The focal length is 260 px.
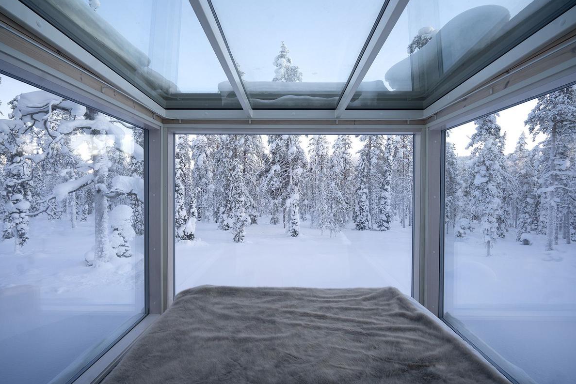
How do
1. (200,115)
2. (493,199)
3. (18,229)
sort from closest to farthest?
(18,229) < (493,199) < (200,115)

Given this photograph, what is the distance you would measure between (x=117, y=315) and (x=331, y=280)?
8.38 ft

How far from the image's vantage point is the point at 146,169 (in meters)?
3.14

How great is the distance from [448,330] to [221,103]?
2874mm

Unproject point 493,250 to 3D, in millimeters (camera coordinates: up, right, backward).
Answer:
(-522, 1826, -2298)

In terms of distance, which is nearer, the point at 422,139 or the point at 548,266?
the point at 548,266

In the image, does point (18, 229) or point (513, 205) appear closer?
point (18, 229)

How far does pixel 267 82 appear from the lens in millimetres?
2351

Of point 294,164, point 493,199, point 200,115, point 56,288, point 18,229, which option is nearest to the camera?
point 18,229

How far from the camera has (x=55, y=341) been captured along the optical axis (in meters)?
1.93

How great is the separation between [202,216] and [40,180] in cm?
190

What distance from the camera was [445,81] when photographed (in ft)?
7.40

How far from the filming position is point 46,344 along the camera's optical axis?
6.07ft

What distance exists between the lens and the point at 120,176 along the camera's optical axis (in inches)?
106

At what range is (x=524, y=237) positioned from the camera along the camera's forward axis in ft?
6.54

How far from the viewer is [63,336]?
6.57ft

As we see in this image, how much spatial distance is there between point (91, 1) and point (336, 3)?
1.34 meters

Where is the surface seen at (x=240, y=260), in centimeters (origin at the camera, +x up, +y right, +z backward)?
(-98, -67, -367)

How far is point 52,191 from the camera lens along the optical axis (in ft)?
6.13

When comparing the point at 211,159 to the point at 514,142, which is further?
the point at 211,159

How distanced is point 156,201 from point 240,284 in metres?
1.58

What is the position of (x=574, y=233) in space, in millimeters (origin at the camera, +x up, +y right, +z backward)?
(-263, 1823, -1647)

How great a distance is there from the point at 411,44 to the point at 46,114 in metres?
2.63
